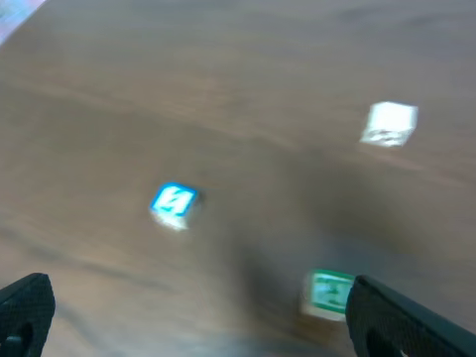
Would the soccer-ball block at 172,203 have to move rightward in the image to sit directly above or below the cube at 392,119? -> yes
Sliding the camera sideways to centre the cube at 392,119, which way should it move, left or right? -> right
